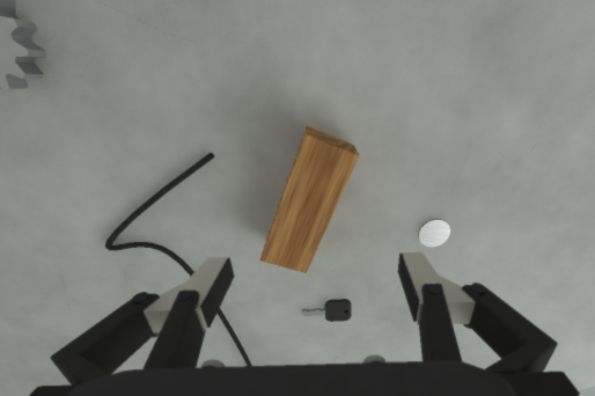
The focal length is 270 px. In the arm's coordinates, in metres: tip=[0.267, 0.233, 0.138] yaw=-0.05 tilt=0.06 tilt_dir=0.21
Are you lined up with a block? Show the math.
Block: at (309, 199)
Going straight down, the gripper lands at: (315, 206)
Gap right in the picture ≈ -0.003 m
Gap up in the picture ≈ 0.005 m
Picture right, in the arm's axes = (cos(yaw), sin(yaw)) = (cos(-0.05), sin(-0.05)) = (0.999, -0.050)
Picture up, in the arm's axes = (-sin(yaw), cos(yaw)) = (0.050, 0.999)
Move = gap right × picture right + gap up × picture up = -0.003 × (0.999, -0.050) + 0.005 × (0.050, 0.999) = (-0.003, 0.005) m
Goal = tip + move = (0.267, 0.233) + (-0.003, 0.005) = (0.264, 0.238) m
Length of the move = √((-0.003)² + 0.005²) = 0.006 m
Lined up (within 0.02 m)? 0.006 < 0.02, so yes
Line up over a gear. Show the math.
Gear: at (0, 46)
Going straight down, the gripper lands at: (315, 206)
Gap right in the picture ≈ -0.154 m
Gap up in the picture ≈ 0.089 m
Picture right, in the arm's axes = (cos(yaw), sin(yaw)) = (cos(-0.05), sin(-0.05)) = (0.999, -0.050)
Picture up, in the arm's axes = (-sin(yaw), cos(yaw)) = (0.050, 0.999)
Move = gap right × picture right + gap up × picture up = -0.154 × (0.999, -0.050) + 0.089 × (0.050, 0.999) = (-0.149, 0.097) m
Goal = tip + move = (0.267, 0.233) + (-0.149, 0.097) = (0.118, 0.330) m
Length of the move = √((-0.149)² + 0.097²) = 0.178 m
Lined up before the move (within 0.02 m)? 0.178 ≥ 0.02, so no
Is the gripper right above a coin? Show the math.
Coin: at (434, 233)
Going straight down, the gripper lands at: (315, 206)
Gap right in the picture ≈ 0.092 m
Gap up in the picture ≈ -0.040 m
Picture right, in the arm's axes = (cos(yaw), sin(yaw)) = (cos(-0.05), sin(-0.05)) = (0.999, -0.050)
Picture up, in the arm's axes = (-sin(yaw), cos(yaw)) = (0.050, 0.999)
Move = gap right × picture right + gap up × picture up = 0.092 × (0.999, -0.050) + (-0.040) × (0.050, 0.999) = (0.090, -0.045) m
Goal = tip + move = (0.267, 0.233) + (0.090, -0.045) = (0.357, 0.188) m
Length of the move = √(0.090² + (-0.045)²) = 0.101 m
Lined up (within 0.02 m)? 0.101 ≥ 0.02, so no
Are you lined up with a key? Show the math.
Key: at (332, 310)
Going straight down, the gripper lands at: (315, 206)
Gap right in the picture ≈ 0.009 m
Gap up in the picture ≈ -0.116 m
Picture right, in the arm's axes = (cos(yaw), sin(yaw)) = (cos(-0.05), sin(-0.05)) = (0.999, -0.050)
Picture up, in the arm's axes = (-sin(yaw), cos(yaw)) = (0.050, 0.999)
Move = gap right × picture right + gap up × picture up = 0.009 × (0.999, -0.050) + (-0.116) × (0.050, 0.999) = (0.003, -0.116) m
Goal = tip + move = (0.267, 0.233) + (0.003, -0.116) = (0.270, 0.117) m
Length of the move = √(0.003² + (-0.116)²) = 0.116 m
Lined up (within 0.02 m)? 0.116 ≥ 0.02, so no
